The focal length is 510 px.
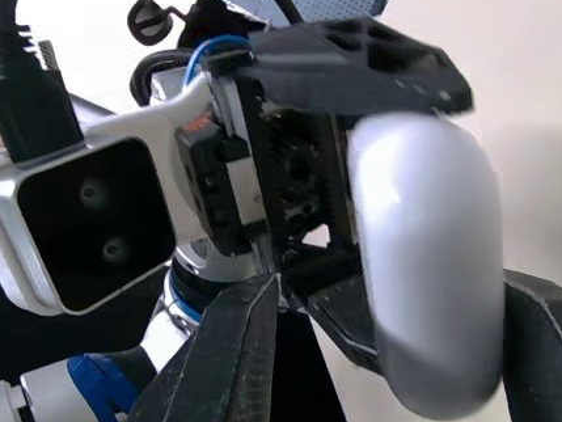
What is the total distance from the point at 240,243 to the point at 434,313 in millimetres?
95

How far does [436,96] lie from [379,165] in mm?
14

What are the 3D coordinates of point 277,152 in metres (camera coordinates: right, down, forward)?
(-0.001, -0.017, 0.156)

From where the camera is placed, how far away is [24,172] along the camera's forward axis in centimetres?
13.8

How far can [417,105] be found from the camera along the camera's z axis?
7.7 cm

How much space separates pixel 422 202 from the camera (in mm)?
70

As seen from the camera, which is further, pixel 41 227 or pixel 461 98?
pixel 41 227

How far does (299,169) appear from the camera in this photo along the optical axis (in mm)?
155

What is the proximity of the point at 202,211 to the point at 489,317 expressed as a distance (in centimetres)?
10.8

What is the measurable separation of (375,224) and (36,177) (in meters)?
0.10

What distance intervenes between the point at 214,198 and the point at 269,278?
6.7 cm

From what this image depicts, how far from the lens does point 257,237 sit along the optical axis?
16.0cm

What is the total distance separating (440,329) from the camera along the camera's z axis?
0.07m

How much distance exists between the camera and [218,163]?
0.497ft

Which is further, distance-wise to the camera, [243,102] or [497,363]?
[243,102]

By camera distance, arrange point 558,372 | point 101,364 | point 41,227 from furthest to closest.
point 101,364
point 41,227
point 558,372

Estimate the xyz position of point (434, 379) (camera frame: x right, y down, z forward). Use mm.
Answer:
(24, 26, 77)

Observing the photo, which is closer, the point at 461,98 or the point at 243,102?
the point at 461,98

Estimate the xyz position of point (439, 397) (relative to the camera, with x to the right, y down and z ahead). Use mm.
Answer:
(25, 30, 77)

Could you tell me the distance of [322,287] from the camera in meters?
0.15

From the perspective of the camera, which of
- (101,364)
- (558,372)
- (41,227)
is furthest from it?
(101,364)

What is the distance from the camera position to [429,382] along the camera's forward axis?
0.08m
